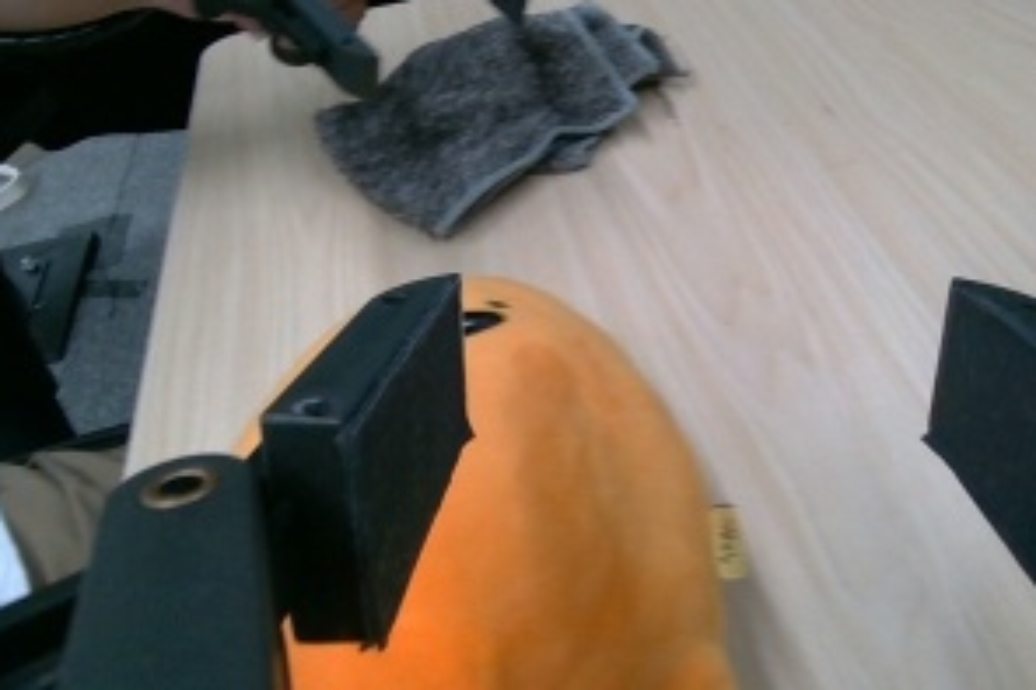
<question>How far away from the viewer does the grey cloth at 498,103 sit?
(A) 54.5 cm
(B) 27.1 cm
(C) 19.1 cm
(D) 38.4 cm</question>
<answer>(D)</answer>
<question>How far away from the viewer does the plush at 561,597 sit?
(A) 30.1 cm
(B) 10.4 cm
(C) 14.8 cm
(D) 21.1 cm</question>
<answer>(C)</answer>
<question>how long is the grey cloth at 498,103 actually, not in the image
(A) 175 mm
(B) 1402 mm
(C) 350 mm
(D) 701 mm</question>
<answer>(A)</answer>
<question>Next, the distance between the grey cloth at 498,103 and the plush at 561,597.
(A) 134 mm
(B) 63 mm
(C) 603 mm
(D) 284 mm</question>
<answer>(D)</answer>
